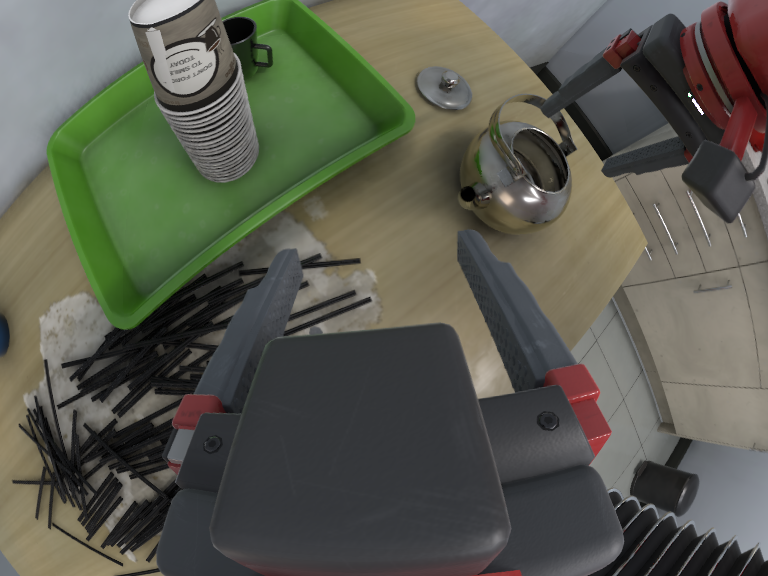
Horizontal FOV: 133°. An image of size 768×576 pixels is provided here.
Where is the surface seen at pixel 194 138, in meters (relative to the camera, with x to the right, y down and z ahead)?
(-0.162, -0.128, 0.232)

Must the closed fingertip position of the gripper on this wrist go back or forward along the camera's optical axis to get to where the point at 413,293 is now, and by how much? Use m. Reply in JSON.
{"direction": "forward", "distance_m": 0.187}

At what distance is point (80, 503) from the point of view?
0.758 ft

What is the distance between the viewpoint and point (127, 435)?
263 millimetres

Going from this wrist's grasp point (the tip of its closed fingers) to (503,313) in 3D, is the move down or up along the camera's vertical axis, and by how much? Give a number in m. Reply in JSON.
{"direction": "down", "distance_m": 0.026}

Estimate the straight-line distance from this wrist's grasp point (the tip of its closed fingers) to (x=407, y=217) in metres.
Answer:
0.21

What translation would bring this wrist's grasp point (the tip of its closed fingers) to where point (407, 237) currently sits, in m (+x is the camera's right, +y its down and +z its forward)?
(0.029, -0.038, 0.193)

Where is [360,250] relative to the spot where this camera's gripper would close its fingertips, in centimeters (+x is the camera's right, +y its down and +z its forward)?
(-2.2, -2.2, 18.0)

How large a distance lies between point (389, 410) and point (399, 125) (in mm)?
344

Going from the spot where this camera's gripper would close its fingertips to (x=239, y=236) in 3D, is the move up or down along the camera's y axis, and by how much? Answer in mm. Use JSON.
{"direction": "up", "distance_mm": 29}

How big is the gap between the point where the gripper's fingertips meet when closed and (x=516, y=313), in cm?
8.5

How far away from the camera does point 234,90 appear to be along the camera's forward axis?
210mm

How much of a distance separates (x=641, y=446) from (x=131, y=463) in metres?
2.16

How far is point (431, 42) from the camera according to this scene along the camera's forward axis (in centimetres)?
40.9

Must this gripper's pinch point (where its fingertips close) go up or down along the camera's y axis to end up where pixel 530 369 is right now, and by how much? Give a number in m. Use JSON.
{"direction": "down", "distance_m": 0.039}

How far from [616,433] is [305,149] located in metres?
1.82

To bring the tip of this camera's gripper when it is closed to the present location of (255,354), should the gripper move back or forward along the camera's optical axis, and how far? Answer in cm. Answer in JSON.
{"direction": "back", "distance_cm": 6.6}

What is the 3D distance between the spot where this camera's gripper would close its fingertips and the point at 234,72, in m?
0.19

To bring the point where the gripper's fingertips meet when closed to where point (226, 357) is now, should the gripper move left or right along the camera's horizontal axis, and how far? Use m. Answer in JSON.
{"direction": "left", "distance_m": 0.047}

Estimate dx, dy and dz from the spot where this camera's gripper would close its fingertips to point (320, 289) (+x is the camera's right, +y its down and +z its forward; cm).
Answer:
(-6.2, 1.9, 16.7)
